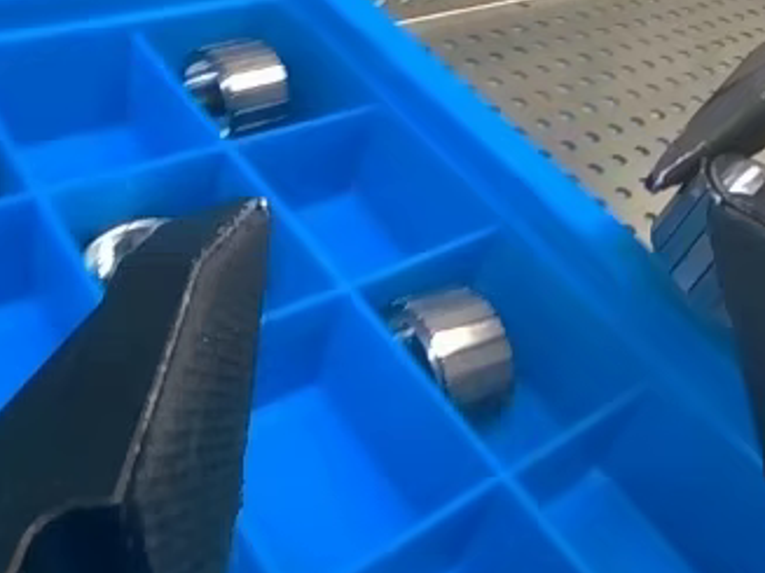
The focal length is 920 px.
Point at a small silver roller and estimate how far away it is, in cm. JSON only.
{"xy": [452, 333], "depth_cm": 21.9}
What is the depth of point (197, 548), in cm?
7.4
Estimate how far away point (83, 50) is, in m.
0.264
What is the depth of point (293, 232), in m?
0.231
